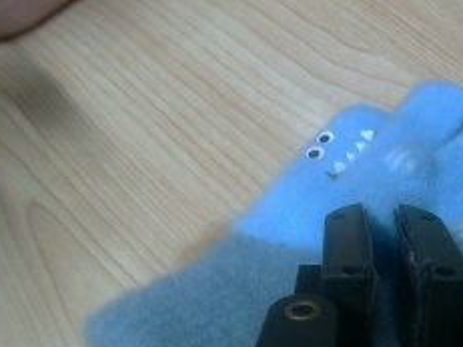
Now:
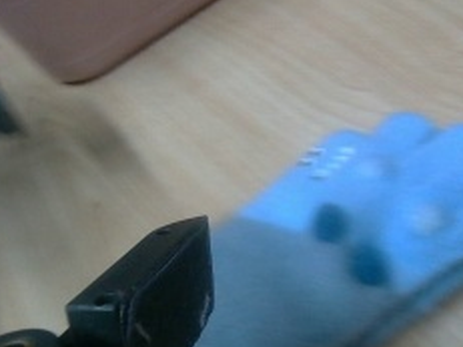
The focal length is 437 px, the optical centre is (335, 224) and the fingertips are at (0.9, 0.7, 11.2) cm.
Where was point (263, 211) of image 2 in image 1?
[268, 224]
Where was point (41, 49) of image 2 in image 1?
out of view
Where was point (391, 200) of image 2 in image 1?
[431, 209]
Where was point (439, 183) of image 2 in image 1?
out of view
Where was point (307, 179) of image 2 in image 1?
[318, 177]
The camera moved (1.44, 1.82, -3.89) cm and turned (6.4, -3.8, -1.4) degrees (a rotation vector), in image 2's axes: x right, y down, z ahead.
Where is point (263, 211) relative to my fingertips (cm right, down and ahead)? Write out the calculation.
In image 1: (268, 224)
Lens distortion: small
With the camera's turn undone = (268, 224) rotated by (-6.4, 3.8, 1.4) degrees = (297, 272)
Shift in y = 272 - 211 = 61 px
Pixels from centre = 272 - 224 = 48 px
Depth = (focal length · move down - pixels from centre · move ahead) / shift = (437 · 1.82 - 48 · (-3.89)) / 61 = (795.34 - (-186.72)) / 61 = 982.06 / 61 = 16.1 cm
Right of the camera = (x - centre x) · depth / focal length = (263 - 335) · 16.1 / 437 = -2.7 cm
Down from the camera = (y - centre y) · depth / focal length = (211 - 224) · 16.1 / 437 = -0.5 cm
From the fingertips = (right, down, depth) - fingertips = (-2.7, -0.5, 16.1) - (0.9, 0.7, 11.2) = (-3.6, -1.2, 4.9) cm
Between the fingers? no
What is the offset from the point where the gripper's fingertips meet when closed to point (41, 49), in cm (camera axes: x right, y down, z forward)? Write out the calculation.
In image 1: out of view, so can't triangulate
Depth ≈ 23.7 cm
Right of the camera ≈ -16.2 cm
Down from the camera ≈ -9.6 cm
From the fingertips = (right, down, depth) - fingertips = (-16.2, -9.6, 23.7) - (0.9, 0.7, 11.2) = (-17.1, -10.3, 12.5) cm
Between the fingers? no
